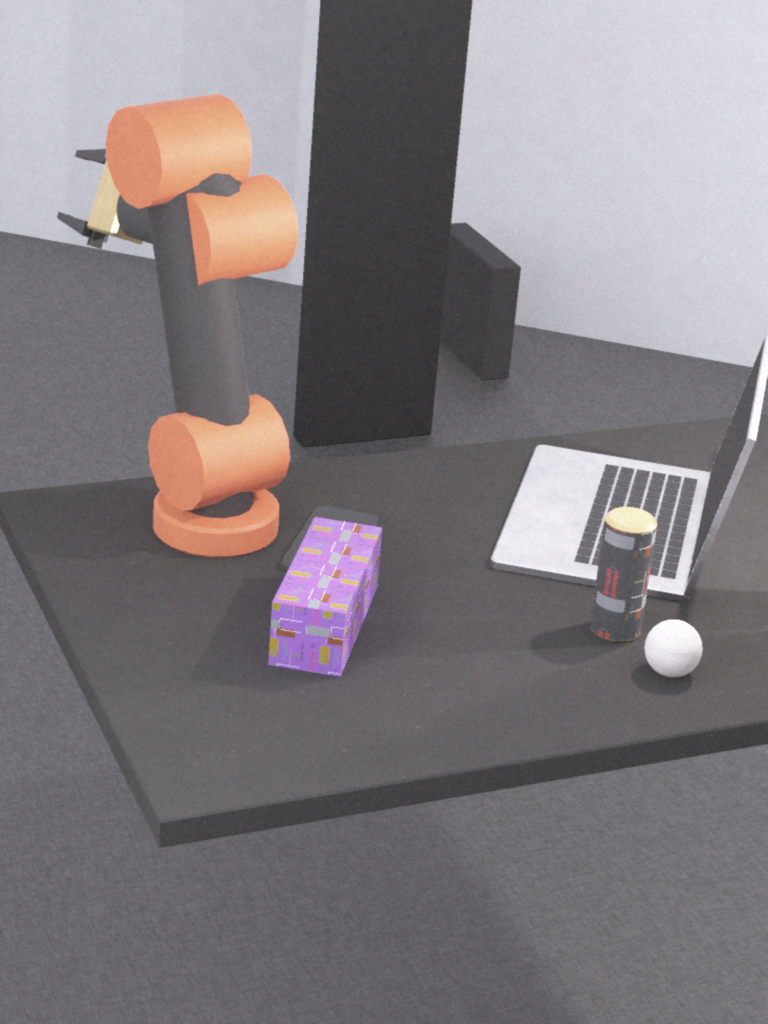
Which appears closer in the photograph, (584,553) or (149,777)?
(149,777)

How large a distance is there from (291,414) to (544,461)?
6.140 ft

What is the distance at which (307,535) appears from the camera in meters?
2.142

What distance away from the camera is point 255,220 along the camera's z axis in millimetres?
2167

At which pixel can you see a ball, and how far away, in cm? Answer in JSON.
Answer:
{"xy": [673, 648], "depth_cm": 205.1}

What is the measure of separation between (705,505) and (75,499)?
715mm

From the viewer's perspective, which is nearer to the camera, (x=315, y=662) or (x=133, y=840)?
(x=315, y=662)

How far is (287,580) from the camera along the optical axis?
2.053 metres

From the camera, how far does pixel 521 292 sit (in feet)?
15.872

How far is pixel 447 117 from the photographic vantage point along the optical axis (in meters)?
3.963

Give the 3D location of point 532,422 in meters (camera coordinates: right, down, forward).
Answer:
(0.313, -0.189, 4.376)

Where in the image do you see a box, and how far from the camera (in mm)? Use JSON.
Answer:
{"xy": [325, 597], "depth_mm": 2028}

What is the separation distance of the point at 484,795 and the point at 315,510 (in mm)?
927

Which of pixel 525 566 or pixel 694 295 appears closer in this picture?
pixel 525 566

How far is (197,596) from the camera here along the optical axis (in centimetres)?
215.8

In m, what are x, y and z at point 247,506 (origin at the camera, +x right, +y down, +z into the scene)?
(-0.149, -0.006, 2.260)

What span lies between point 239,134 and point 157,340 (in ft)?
8.155

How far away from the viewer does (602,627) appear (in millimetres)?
2134

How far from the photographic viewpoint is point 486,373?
14.924 ft
